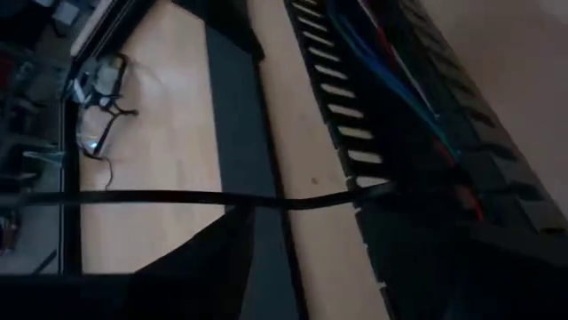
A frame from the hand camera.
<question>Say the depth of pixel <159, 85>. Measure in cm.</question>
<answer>Around 32.0 centimetres</answer>
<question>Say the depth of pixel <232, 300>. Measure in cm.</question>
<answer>Around 7.3 centimetres</answer>
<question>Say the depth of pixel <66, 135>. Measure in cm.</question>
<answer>Around 41.4 centimetres</answer>
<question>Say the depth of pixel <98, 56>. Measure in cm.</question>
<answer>Around 38.8 centimetres</answer>
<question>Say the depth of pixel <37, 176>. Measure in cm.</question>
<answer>Around 278.0 centimetres</answer>
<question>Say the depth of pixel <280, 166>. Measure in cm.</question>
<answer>Around 20.1 centimetres</answer>
